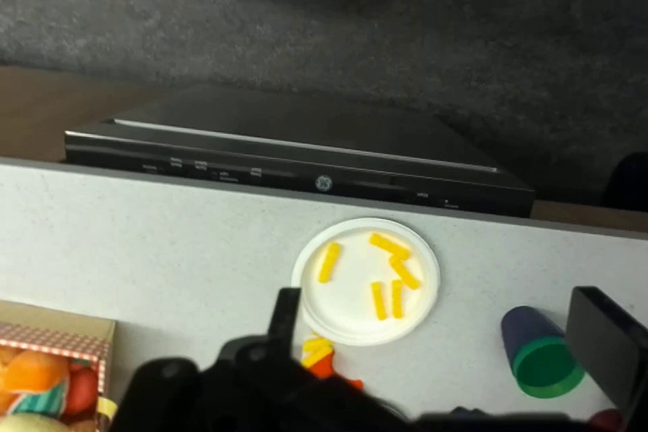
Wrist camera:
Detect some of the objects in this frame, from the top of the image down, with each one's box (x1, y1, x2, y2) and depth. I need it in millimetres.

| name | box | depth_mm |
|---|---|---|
| white plate | [291, 218, 440, 346] | 632 |
| yellow french fry | [369, 233, 410, 260] | 589 |
| yellow french fry | [318, 242, 342, 283] | 593 |
| yellow french fry | [392, 279, 404, 319] | 617 |
| green and purple cup | [501, 306, 585, 398] | 566 |

